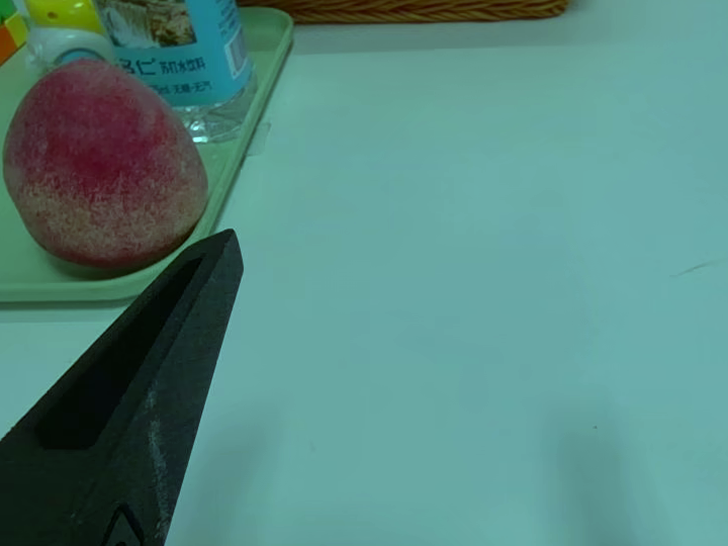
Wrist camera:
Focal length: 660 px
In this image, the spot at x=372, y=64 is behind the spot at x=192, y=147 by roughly 111 mm.
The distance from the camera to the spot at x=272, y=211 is 278 mm.
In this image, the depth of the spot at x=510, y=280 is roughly 234 mm.
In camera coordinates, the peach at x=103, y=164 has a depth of 234 mm.
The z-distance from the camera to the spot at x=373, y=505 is 175 mm.
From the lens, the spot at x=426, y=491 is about 176 mm away.
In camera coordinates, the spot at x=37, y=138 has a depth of 232 mm.
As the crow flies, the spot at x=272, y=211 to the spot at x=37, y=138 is 86 mm.
